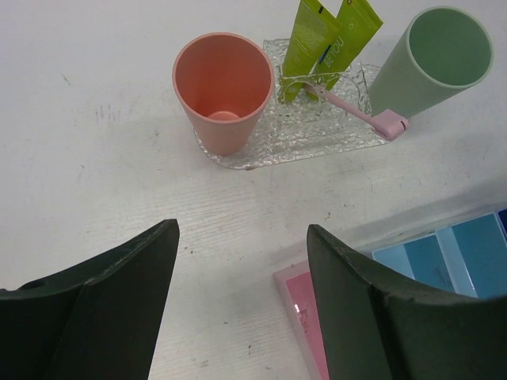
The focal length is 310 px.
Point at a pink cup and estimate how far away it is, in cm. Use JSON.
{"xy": [223, 73], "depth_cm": 32.4}
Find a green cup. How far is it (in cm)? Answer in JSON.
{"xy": [440, 57], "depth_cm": 34.2}
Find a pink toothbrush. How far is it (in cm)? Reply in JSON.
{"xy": [388, 123], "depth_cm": 27.3}
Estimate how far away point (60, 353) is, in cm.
6.4
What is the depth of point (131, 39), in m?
0.407
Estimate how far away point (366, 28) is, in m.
0.274
